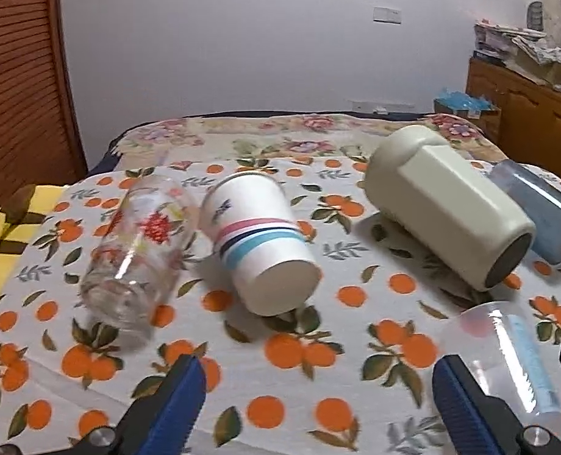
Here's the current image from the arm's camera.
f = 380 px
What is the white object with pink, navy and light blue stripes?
It is a cup or tumbler lying on its side.
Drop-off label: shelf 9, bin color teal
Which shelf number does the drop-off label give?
Shelf 9
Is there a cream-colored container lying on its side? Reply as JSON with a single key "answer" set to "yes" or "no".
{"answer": "yes"}
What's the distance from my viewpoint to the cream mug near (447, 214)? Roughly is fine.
25 cm
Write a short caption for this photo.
Several cups and tumblers lie on their sides on a cloth printed with oranges and leaves.
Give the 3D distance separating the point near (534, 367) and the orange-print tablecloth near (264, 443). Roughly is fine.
14 cm
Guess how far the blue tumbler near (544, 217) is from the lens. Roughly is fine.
27 cm
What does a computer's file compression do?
It makes files take up less storage space by encoding their data more efficiently.
